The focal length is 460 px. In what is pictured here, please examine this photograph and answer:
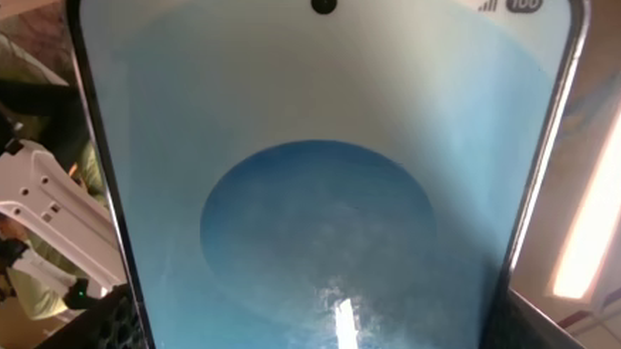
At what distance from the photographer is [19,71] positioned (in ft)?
6.523

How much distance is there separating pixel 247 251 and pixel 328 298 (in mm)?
19

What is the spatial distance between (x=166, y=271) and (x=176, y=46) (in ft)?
0.141

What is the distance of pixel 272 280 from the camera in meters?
0.088

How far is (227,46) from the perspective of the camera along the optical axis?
0.067 m

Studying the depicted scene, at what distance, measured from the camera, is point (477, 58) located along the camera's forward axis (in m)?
0.067

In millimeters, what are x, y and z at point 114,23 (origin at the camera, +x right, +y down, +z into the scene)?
(-29, -22, 66)

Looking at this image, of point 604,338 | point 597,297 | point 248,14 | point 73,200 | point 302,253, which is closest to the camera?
point 248,14

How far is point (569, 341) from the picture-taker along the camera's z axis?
0.070 m

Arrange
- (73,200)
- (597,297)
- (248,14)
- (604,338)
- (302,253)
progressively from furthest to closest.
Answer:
(604,338), (597,297), (73,200), (302,253), (248,14)

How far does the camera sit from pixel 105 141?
0.075 metres

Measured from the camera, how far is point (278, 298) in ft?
0.295

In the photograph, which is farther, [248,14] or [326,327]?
[326,327]

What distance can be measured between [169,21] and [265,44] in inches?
0.56

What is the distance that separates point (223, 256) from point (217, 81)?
0.033 metres

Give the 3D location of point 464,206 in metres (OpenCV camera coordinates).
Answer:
(0.027, 0.005, 0.080)

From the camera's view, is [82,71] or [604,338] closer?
[82,71]

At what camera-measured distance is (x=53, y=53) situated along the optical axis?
2169 mm

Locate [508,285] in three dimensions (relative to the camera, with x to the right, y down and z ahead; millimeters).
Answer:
(38, 21, 89)

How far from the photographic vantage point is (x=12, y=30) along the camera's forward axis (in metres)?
2.111

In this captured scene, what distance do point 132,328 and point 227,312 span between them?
0.021 meters
